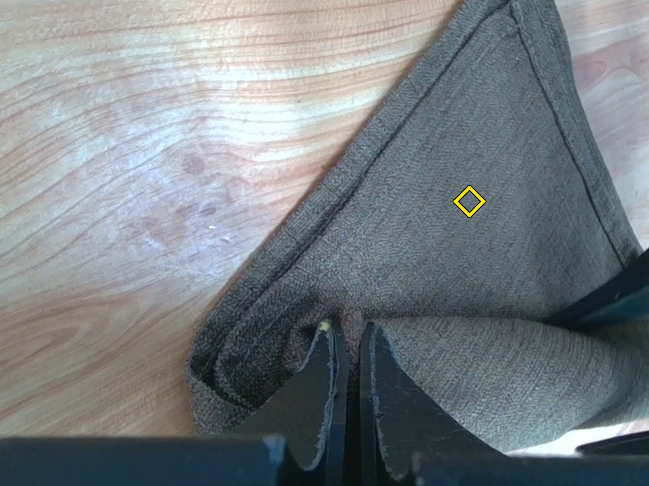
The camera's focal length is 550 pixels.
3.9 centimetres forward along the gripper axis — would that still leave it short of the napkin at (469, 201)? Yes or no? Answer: yes
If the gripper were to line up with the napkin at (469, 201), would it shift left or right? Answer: right
